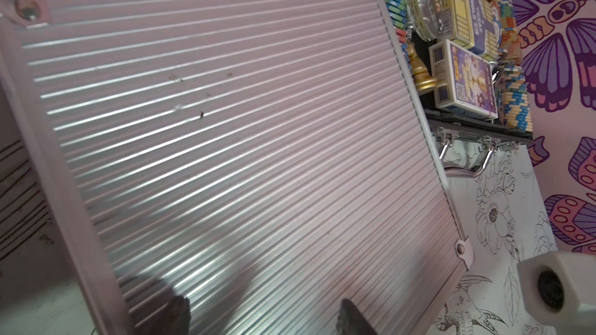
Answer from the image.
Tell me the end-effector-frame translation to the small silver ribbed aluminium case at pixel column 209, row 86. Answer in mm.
22 to the left, then 57 up, then 52 forward

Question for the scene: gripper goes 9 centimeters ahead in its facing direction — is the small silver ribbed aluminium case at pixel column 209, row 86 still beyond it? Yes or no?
no

